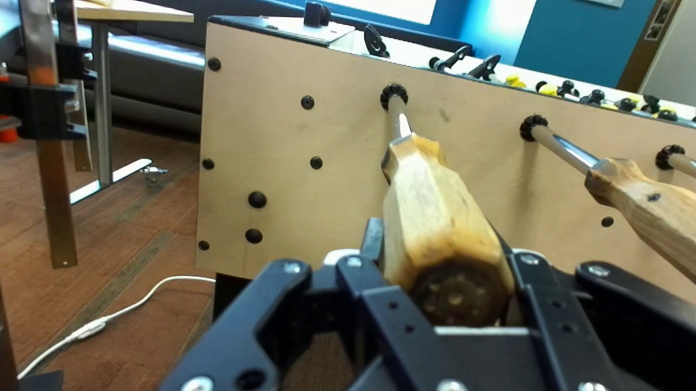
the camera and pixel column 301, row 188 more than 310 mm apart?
yes
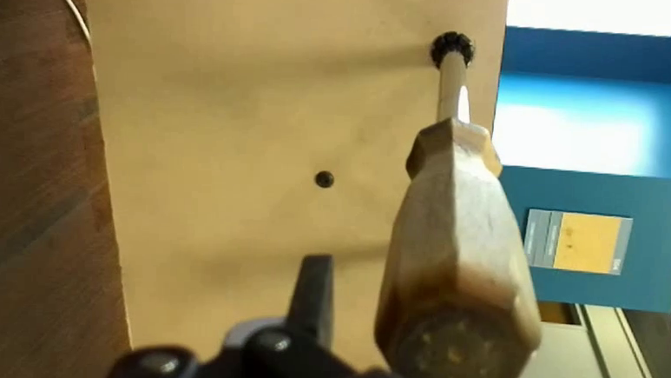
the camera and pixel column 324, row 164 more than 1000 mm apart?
no
